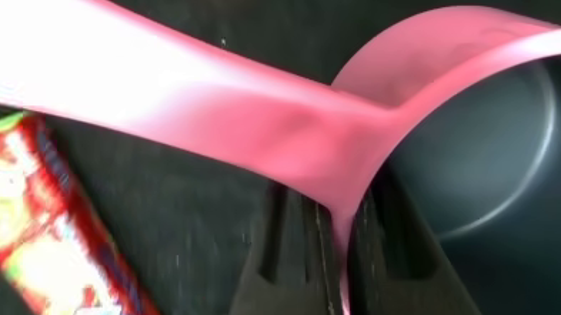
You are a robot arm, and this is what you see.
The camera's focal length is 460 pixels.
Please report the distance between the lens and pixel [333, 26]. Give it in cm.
15.2 cm
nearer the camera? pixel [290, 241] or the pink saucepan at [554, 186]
Pixel [290, 241]
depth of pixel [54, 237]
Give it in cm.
13.7 cm
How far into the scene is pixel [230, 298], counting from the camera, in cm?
18.4 cm
